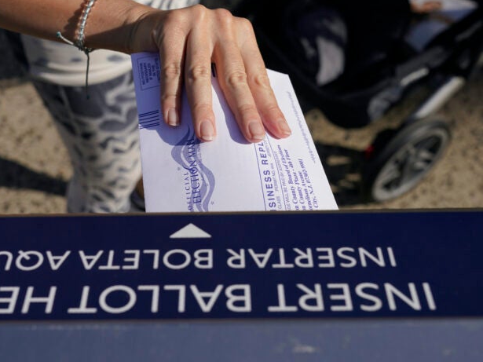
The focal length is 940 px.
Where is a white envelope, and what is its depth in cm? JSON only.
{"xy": [225, 156], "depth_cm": 66.1}
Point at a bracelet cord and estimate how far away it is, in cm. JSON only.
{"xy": [84, 23], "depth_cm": 75.1}
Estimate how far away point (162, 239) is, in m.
0.55
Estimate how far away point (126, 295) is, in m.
0.52
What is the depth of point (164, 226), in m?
0.56
